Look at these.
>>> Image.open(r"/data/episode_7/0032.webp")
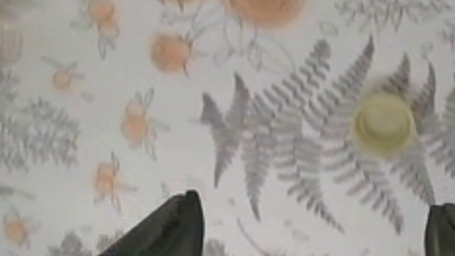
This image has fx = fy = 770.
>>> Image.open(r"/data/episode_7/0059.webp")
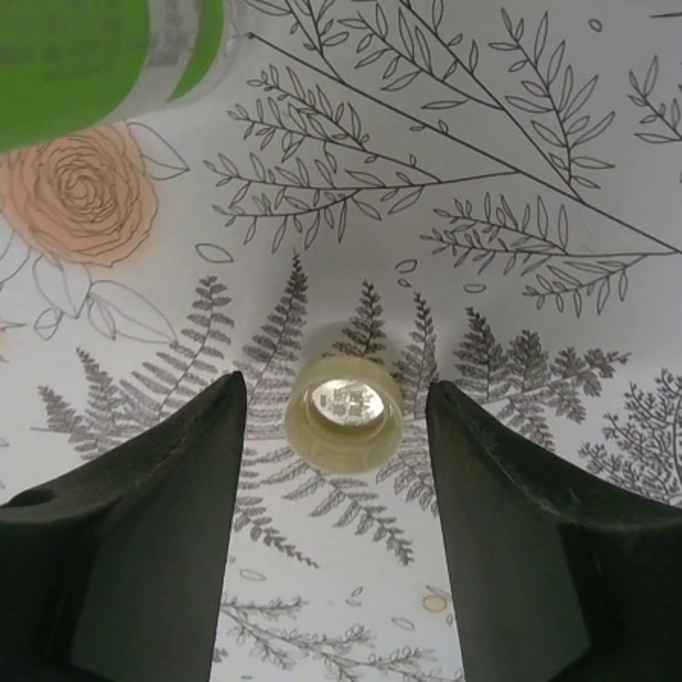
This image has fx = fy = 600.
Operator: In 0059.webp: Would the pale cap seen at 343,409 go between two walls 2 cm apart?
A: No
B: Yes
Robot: A
